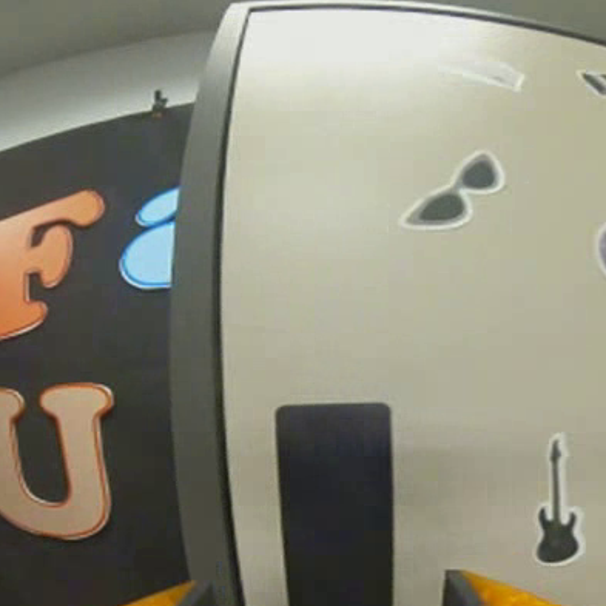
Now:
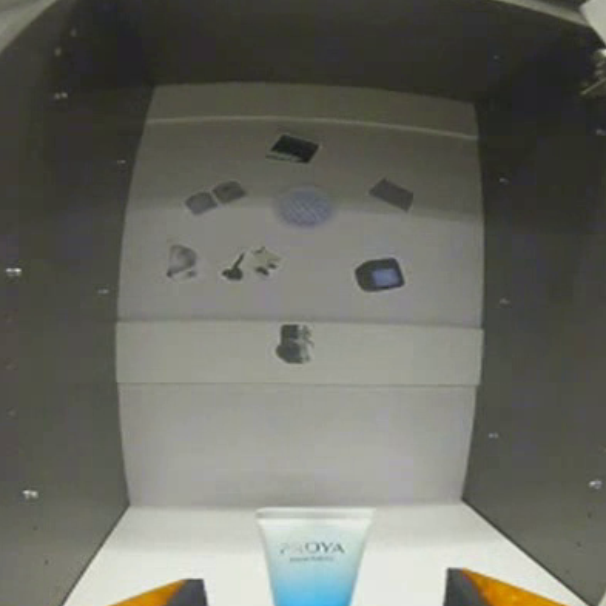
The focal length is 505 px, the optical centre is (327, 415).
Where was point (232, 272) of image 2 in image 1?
hidden
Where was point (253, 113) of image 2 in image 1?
hidden
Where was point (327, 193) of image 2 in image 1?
hidden
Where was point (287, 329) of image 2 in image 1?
hidden
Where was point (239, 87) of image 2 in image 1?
hidden
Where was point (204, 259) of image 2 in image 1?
hidden
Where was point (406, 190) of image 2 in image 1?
hidden
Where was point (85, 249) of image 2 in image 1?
hidden
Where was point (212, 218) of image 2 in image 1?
hidden
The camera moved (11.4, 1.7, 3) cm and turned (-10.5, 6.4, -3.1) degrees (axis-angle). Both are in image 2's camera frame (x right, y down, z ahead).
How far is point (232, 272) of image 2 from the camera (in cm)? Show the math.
In image 1: hidden, so can't triangulate
Depth ≈ 49.2 cm
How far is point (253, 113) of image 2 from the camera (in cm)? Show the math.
In image 1: hidden, so can't triangulate
Depth ≈ 46.1 cm
